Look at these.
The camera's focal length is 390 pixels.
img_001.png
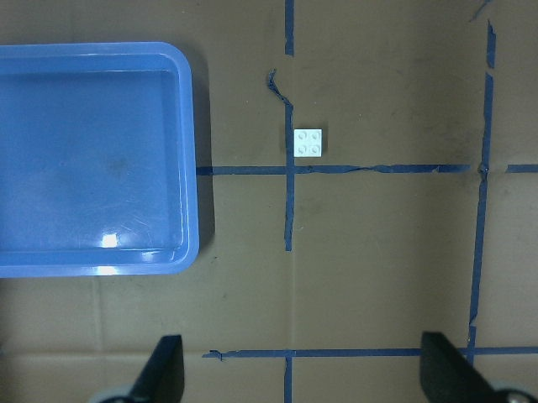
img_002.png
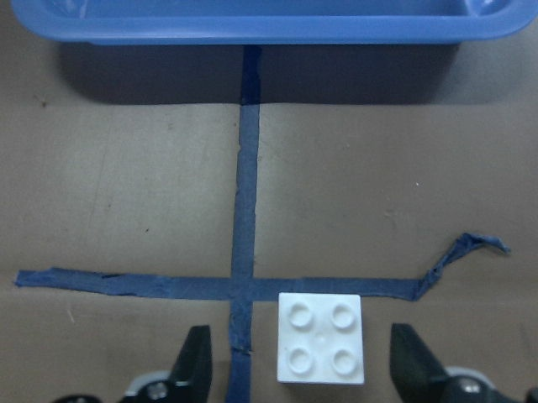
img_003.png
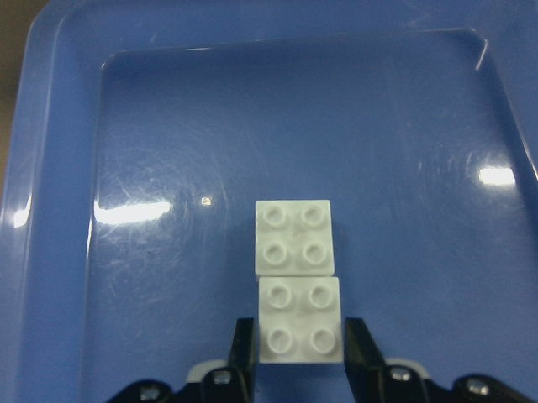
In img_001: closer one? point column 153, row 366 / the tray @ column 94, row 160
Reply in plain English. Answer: Comparing how far point column 153, row 366 and the tray @ column 94, row 160 are from the camera, the nearer is point column 153, row 366.
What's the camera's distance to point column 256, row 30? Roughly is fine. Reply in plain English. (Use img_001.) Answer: The estimated depth of point column 256, row 30 from the camera is 18 inches.
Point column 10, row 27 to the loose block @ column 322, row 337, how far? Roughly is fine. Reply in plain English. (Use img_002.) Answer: Between point column 10, row 27 and the loose block @ column 322, row 337, the distance is 10 inches.
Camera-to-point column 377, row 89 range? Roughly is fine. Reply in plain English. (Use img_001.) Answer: Relative to the camera, point column 377, row 89 sits at a depth of 18 inches.
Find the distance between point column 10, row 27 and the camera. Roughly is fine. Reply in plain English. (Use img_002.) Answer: Point column 10, row 27 appears at a camera distance of 9 inches.
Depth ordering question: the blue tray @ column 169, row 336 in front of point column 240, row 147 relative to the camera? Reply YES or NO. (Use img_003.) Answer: YES
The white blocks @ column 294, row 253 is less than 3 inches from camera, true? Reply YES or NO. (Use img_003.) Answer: NO
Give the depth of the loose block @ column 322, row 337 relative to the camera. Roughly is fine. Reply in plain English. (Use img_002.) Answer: The z-distance from the camera to the loose block @ column 322, row 337 is 6 inches.
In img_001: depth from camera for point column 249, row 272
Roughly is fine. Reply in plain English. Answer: Relative to the camera, point column 249, row 272 sits at a depth of 19 inches.
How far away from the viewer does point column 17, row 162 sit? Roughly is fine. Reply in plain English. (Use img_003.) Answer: Point column 17, row 162 appears at a camera distance of 6 inches.
